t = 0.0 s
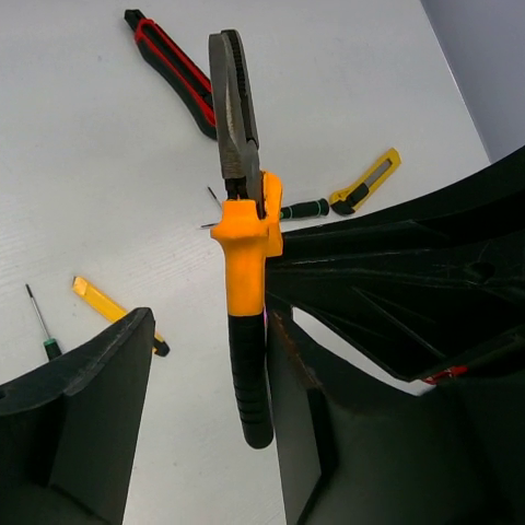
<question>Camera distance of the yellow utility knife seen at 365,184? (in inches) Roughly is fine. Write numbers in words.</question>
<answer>Nineteen inches.</answer>
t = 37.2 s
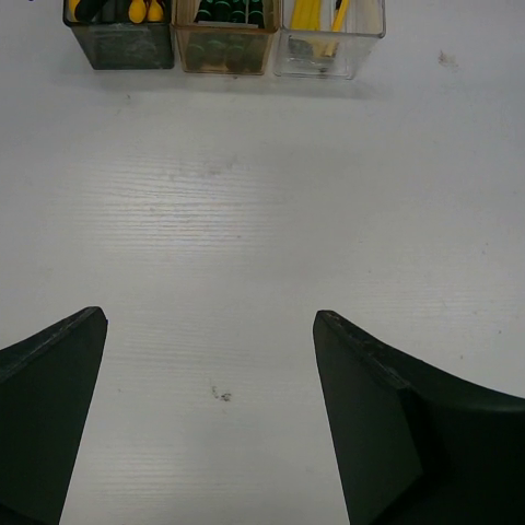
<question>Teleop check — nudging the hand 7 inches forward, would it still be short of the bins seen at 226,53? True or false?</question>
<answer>True.</answer>
